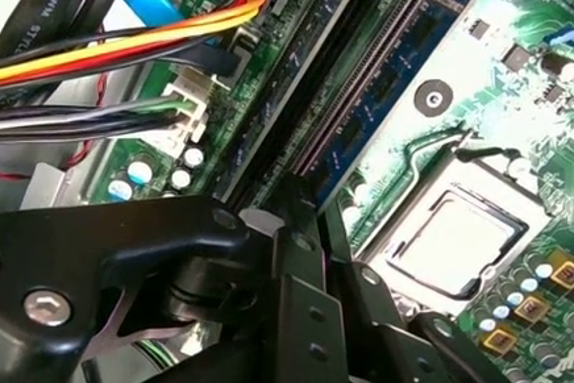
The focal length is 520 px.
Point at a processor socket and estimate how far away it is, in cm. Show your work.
Pixel: (468, 220)
Opposite edges: (403, 294), (505, 177)
Span in pixels = √((505 - 403)² + (294 - 177)²) = 155 px
True span ≈ 5.4 cm
Distance = focal length × true span / span in pixels = 520 × 5.4 / 155 = 18.1 cm
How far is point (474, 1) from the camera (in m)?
0.14
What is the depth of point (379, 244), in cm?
18.4
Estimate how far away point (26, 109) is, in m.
0.11
